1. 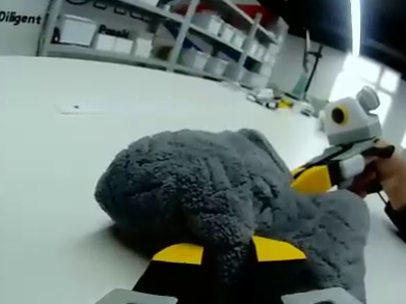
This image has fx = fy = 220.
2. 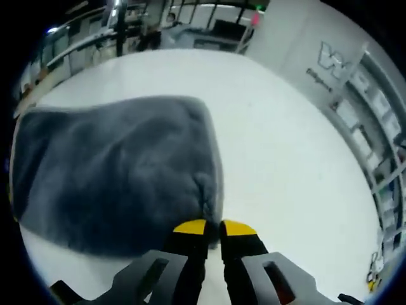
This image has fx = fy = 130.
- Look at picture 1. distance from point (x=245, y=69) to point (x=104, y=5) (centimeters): 301
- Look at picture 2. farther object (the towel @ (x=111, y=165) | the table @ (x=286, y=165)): table
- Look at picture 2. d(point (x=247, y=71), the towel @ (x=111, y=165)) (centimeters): 57
